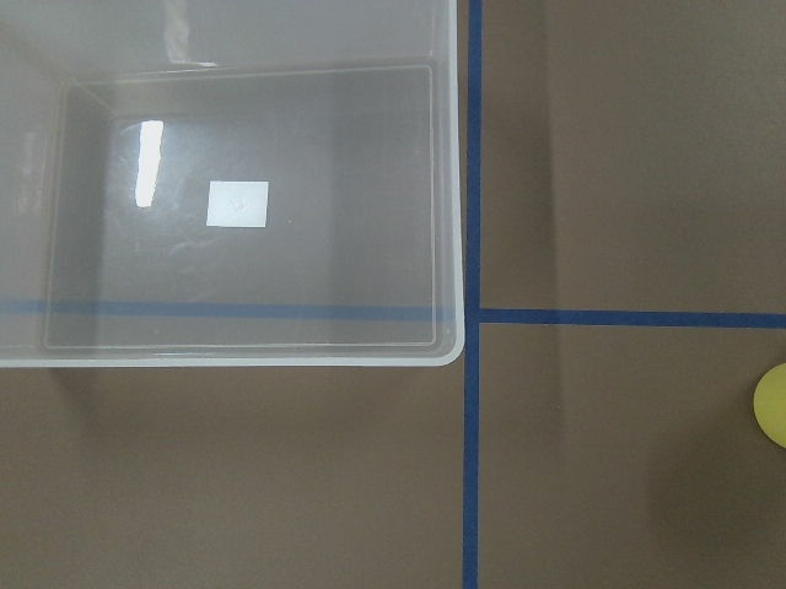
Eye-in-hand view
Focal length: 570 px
### Can you estimate how wide the small white label at pixel [236, 203] actually is? Reply in plain English.
Just about 0.043 m.

